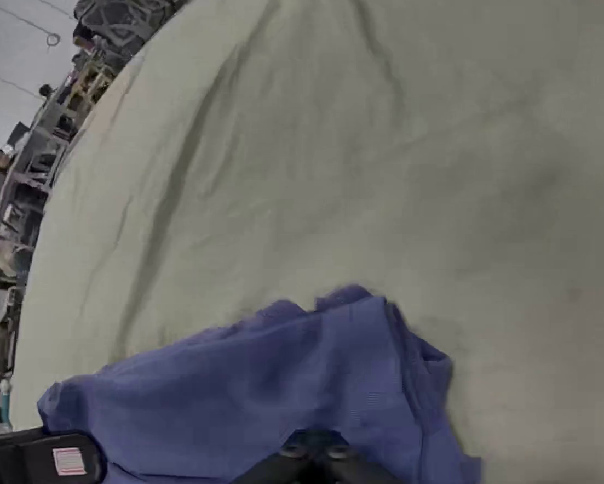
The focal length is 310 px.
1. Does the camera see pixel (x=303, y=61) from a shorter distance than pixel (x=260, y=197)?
no
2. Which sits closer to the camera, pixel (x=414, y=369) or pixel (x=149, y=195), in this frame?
pixel (x=414, y=369)
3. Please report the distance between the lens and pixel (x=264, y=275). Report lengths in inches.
7.0 inches
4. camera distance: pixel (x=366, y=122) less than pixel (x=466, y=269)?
no
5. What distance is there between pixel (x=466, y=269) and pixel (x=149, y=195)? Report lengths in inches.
12.3 inches
